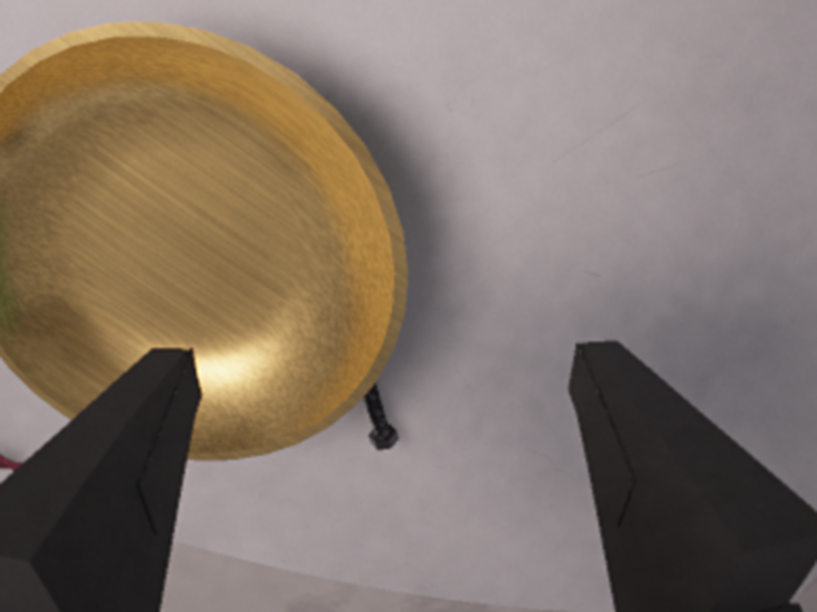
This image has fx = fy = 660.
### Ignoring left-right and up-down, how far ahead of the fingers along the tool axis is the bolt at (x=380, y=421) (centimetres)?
About 6.0 centimetres.

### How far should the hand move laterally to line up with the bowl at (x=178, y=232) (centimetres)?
Left 5.3 centimetres.

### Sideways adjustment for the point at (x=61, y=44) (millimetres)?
Left 68 millimetres.

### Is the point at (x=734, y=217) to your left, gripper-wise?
No.

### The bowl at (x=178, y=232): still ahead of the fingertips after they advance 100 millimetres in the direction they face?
No.

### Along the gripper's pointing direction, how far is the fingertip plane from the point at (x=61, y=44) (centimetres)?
About 4.4 centimetres.

